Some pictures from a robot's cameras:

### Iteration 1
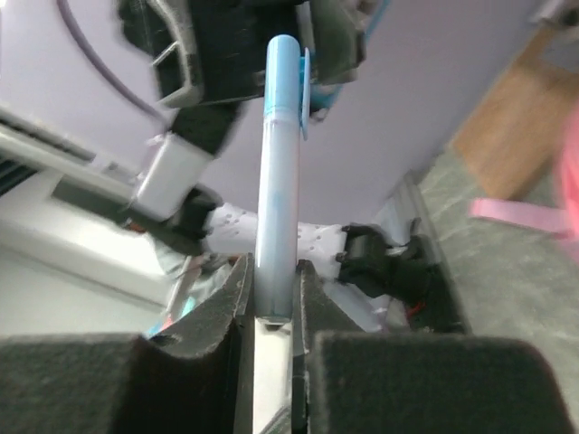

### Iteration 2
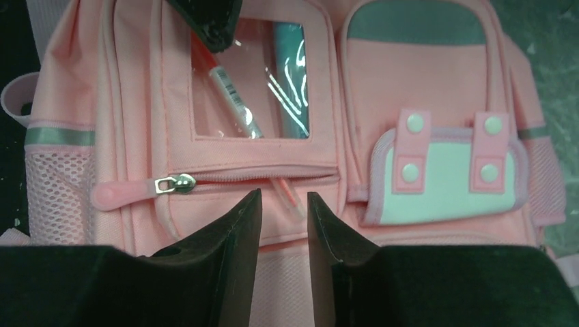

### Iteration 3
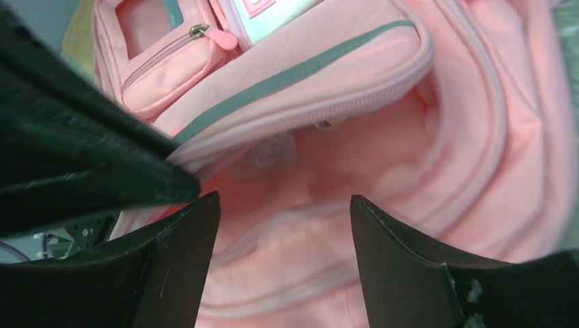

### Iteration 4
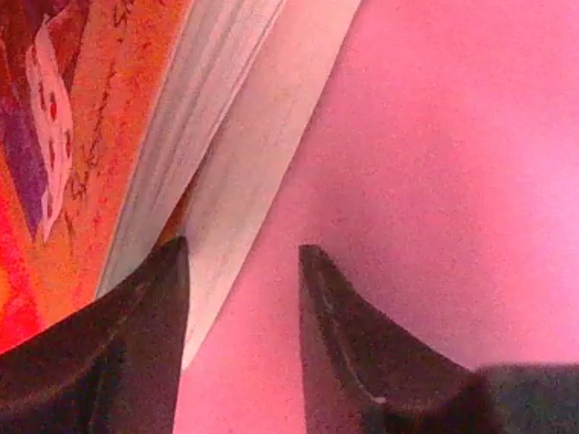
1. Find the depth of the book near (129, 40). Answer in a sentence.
Measured from the camera, the book near (129, 40) is 11.9 centimeters away.
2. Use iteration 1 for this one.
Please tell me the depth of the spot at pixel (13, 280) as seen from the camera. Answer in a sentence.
Looking through the camera, the spot at pixel (13, 280) is about 296.6 centimeters away.
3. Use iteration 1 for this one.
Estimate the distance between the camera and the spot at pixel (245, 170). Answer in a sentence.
The spot at pixel (245, 170) appears at a camera distance of 84.4 centimeters.
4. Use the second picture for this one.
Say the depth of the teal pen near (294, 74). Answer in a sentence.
The distance from the camera to the teal pen near (294, 74) is 18.6 centimeters.
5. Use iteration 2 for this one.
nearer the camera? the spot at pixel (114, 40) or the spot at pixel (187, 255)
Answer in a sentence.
Weighing the spot at pixel (114, 40) against the spot at pixel (187, 255) for camera distance, the nearer is the spot at pixel (187, 255).
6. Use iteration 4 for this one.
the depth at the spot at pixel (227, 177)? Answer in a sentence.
Relative to the camera, the spot at pixel (227, 177) sits at a depth of 15.8 centimeters.
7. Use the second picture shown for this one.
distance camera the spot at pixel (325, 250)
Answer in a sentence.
Judging by eye, the spot at pixel (325, 250) is 7.9 centimeters from the camera.
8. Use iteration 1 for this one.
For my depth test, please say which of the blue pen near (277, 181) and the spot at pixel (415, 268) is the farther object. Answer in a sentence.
Between the blue pen near (277, 181) and the spot at pixel (415, 268), the more distant from the lens is the spot at pixel (415, 268).
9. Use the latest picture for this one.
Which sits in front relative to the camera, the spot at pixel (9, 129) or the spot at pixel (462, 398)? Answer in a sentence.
Between the spot at pixel (9, 129) and the spot at pixel (462, 398), the lens is nearest to the spot at pixel (462, 398).
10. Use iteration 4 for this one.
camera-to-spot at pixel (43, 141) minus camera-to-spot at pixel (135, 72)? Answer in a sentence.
From the camera, the spot at pixel (43, 141) is more distant than the spot at pixel (135, 72) by 3.3 centimeters.
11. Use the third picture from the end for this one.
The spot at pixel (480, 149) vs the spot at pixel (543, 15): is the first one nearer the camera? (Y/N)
Y
